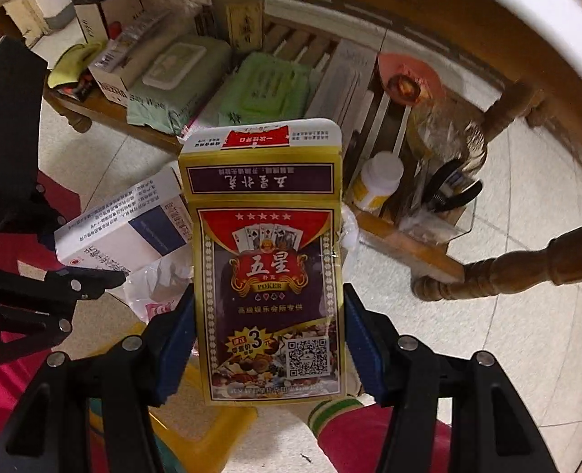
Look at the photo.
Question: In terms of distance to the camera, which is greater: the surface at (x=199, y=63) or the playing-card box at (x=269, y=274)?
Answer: the surface at (x=199, y=63)

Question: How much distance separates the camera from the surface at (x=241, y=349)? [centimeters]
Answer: 10.0 cm

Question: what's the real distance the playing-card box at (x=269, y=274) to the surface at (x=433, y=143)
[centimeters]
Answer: 38.4 cm

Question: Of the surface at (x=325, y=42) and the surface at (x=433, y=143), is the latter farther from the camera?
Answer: no

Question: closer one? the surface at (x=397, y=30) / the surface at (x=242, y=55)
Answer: the surface at (x=242, y=55)

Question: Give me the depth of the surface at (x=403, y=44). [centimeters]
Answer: 69.4 cm

